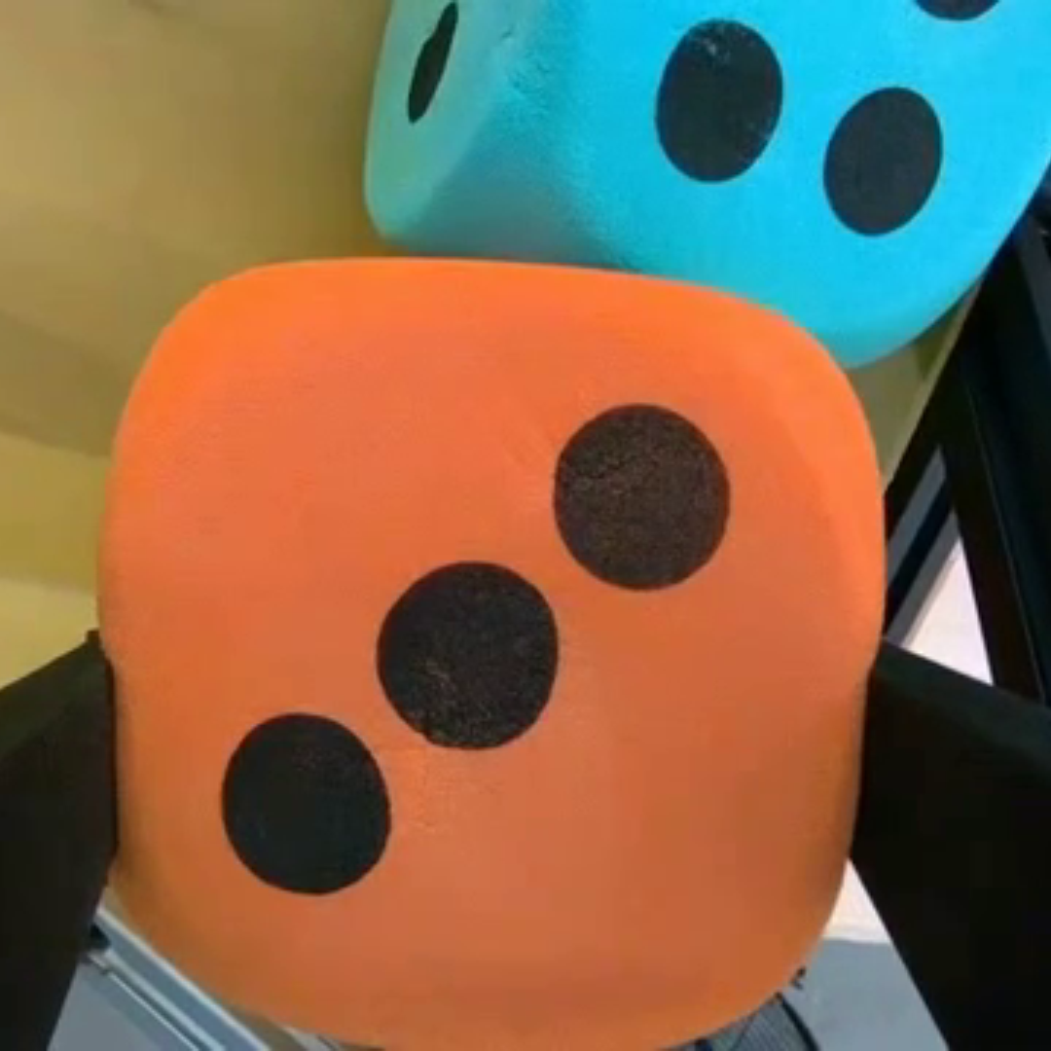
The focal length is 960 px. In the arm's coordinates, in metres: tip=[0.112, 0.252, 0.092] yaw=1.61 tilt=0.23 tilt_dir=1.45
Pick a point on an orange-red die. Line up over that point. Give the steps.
Orange-red die: at (489, 579)
Spot straight below the gripper: (498, 681)
Gap right in the picture ≈ -0.005 m
Gap up in the picture ≈ 0.018 m
Picture right, in the arm's axes = (cos(yaw), sin(yaw)) = (cos(1.61), sin(1.61)) = (-0.039, 0.999)
Picture up, in the arm's axes = (-sin(yaw), cos(yaw)) = (-0.999, -0.039)
Move = gap right × picture right + gap up × picture up = -0.005 × (-0.039, 0.999) + 0.018 × (-0.999, -0.039) = (-0.018, -0.006) m
New position = tip + move = (0.112, 0.252) + (-0.018, -0.006) = (0.094, 0.246) m
Length of the move = √((-0.018)² + (-0.006)²) = 0.019 m
Lined up before moving (within 0.02 m)? 0.019 < 0.02, so yes
